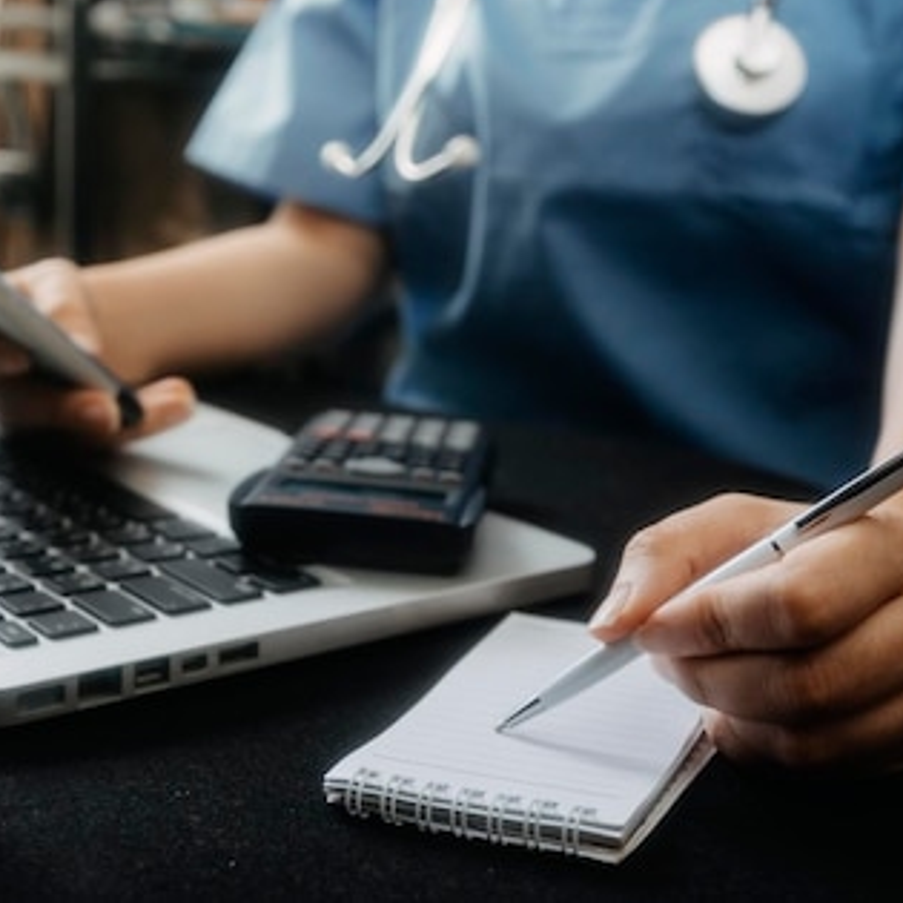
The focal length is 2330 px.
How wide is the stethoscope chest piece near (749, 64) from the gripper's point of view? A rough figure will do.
The stethoscope chest piece near (749, 64) is roughly 4 cm across.
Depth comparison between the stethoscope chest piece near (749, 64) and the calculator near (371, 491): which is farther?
From the camera's viewpoint, the farther of the stethoscope chest piece near (749, 64) and the calculator near (371, 491) is the stethoscope chest piece.
